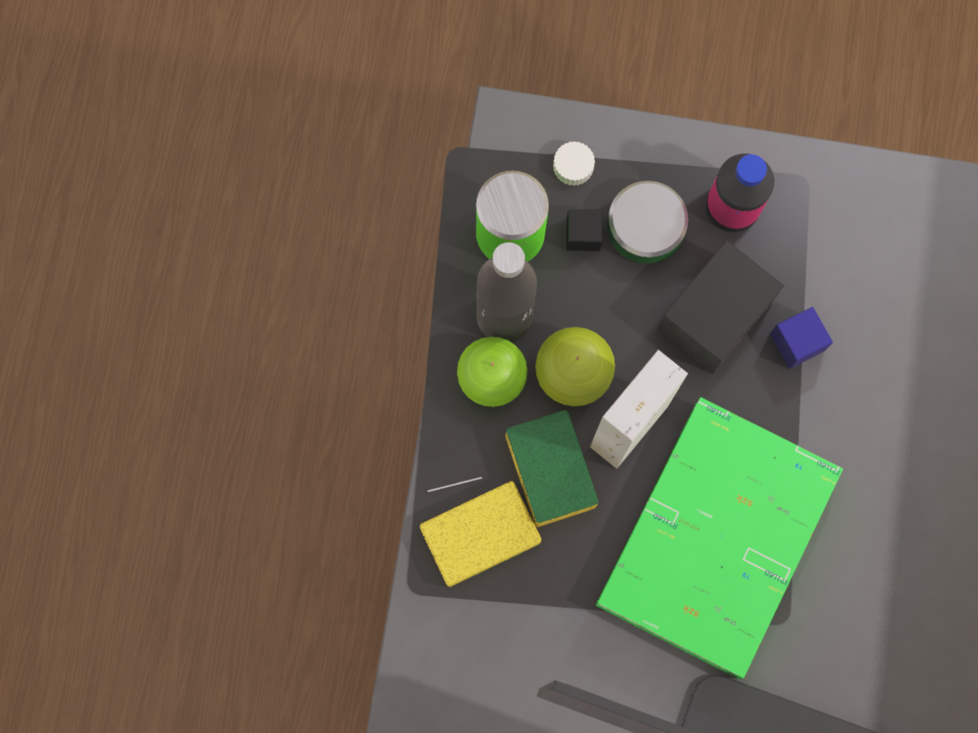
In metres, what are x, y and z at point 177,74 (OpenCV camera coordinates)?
(-0.517, -0.485, 2.792)

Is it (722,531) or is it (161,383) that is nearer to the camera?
(722,531)

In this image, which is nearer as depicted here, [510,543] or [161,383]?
[510,543]

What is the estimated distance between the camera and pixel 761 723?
5.628 feet

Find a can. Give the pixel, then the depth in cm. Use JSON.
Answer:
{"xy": [647, 221], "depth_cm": 179.7}

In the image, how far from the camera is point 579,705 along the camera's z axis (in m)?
1.403

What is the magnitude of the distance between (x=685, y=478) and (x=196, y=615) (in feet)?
3.676

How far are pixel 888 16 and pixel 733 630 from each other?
1468 mm

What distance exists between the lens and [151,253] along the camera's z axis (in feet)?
8.950

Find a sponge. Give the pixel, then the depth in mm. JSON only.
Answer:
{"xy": [551, 468], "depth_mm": 1738}

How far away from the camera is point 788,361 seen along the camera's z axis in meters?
1.790

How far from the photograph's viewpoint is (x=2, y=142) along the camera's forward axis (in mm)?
2765

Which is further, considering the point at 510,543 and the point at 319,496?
the point at 319,496

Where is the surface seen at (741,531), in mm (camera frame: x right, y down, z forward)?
(259, 170, 1730)

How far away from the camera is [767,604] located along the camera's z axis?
5.626 feet

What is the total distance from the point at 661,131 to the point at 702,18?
103.0cm

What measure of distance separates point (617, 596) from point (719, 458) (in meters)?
0.178

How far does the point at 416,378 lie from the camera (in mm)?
2689

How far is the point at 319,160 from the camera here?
276.3 centimetres
